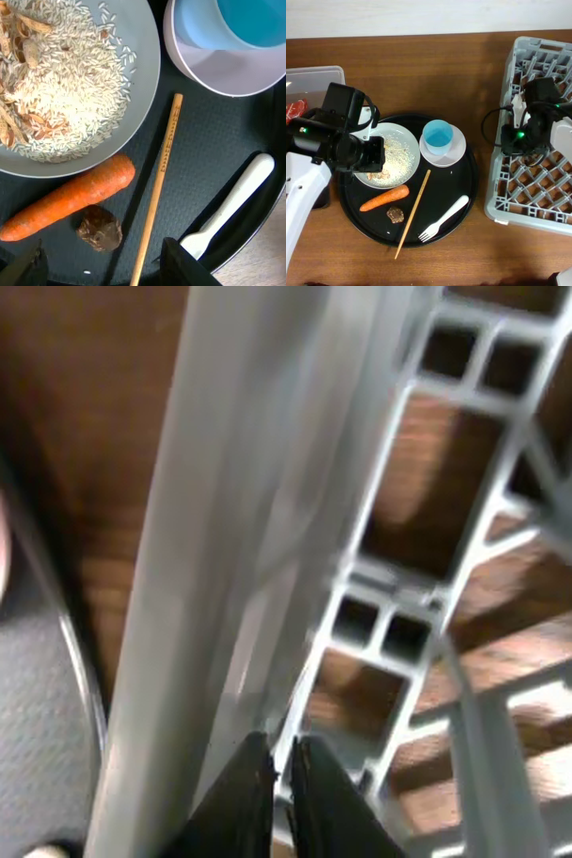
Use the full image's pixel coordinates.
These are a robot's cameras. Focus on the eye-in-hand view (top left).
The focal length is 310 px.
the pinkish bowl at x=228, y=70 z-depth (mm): 258
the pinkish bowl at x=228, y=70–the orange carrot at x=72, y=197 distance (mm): 169
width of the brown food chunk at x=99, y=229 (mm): 43
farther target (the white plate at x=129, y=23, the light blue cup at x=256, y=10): white plate
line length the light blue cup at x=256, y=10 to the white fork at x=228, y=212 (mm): 192
